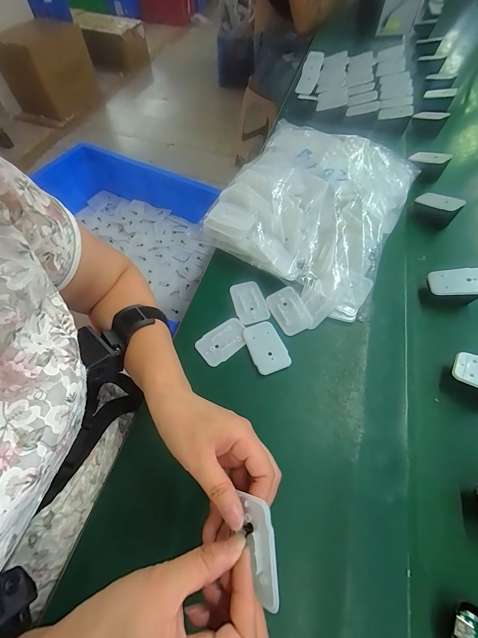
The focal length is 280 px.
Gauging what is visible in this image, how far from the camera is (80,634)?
16.4 cm

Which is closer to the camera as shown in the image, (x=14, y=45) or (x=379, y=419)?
(x=379, y=419)

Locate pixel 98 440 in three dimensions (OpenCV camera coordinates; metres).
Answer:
(-0.154, 0.132, 0.303)

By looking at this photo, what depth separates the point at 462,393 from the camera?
0.34 metres

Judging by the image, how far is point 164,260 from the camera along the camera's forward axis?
0.71 metres

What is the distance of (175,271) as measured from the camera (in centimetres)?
70.9

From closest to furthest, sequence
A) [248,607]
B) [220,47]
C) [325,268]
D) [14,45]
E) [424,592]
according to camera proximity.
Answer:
1. [248,607]
2. [424,592]
3. [325,268]
4. [14,45]
5. [220,47]

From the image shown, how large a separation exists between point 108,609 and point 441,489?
313 millimetres

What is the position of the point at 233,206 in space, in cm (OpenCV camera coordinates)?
(-0.8, -16.9, 41.9)

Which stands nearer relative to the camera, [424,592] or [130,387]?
[424,592]

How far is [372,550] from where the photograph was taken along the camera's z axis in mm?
260

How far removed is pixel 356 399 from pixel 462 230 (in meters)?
0.35

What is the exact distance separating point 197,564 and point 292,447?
0.15 meters

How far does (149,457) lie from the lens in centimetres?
31.2

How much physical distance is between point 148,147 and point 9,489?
1.99m

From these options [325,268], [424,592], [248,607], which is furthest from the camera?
[325,268]

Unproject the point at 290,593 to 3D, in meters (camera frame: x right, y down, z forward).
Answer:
(0.046, 0.248, 0.251)

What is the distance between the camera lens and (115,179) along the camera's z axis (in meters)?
0.79

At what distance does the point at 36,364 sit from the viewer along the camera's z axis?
0.612 ft

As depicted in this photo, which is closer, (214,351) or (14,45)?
(214,351)

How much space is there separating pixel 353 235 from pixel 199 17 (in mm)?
2644

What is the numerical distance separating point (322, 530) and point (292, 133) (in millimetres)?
567

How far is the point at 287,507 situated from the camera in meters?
0.29
